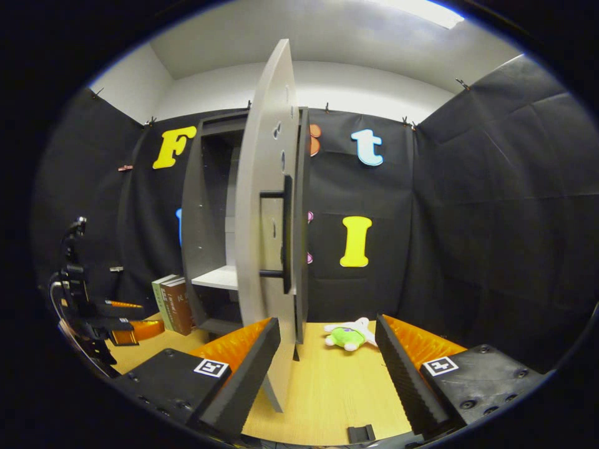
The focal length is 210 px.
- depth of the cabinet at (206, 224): 60.0 centimeters
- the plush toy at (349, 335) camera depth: 63.5 centimeters
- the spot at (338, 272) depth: 102.2 centimeters
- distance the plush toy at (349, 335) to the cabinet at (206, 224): 67.6 centimeters
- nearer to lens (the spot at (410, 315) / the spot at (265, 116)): the spot at (265, 116)
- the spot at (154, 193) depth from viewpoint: 92.7 centimeters
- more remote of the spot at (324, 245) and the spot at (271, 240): the spot at (324, 245)
